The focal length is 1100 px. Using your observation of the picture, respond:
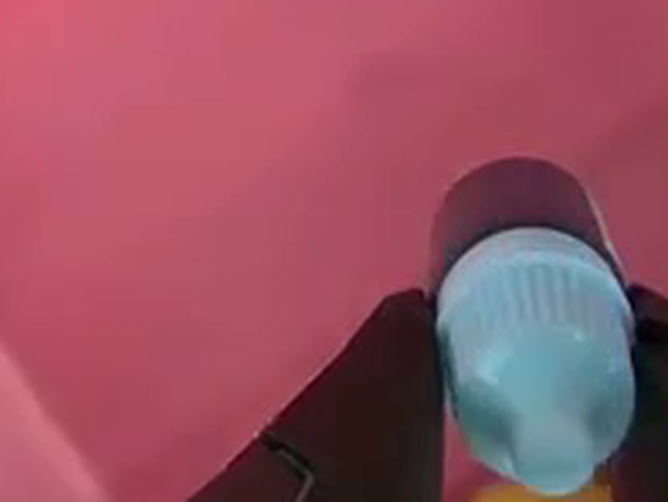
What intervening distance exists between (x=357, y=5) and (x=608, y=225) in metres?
0.067

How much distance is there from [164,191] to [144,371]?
0.038 m

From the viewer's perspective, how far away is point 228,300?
22.8 cm

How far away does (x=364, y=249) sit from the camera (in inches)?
8.80

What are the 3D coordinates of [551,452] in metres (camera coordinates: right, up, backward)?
(0.017, -0.015, -0.083)

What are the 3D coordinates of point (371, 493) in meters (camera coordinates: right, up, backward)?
(0.002, -0.015, -0.069)

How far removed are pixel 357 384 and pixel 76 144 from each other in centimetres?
14.9

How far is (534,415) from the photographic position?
8.4 centimetres

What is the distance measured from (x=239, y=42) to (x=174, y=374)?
7.0 cm

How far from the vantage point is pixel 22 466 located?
0.792ft

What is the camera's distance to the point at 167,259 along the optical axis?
0.227 meters

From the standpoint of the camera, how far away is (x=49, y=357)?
0.234 meters

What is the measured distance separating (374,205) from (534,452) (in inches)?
5.50

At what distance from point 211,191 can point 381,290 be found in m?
0.039

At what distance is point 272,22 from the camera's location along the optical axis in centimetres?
21.1

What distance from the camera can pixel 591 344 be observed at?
3.33 inches

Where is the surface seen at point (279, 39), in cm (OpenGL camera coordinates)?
(-1.0, 4.1, -21.2)

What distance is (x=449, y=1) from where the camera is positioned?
0.683ft
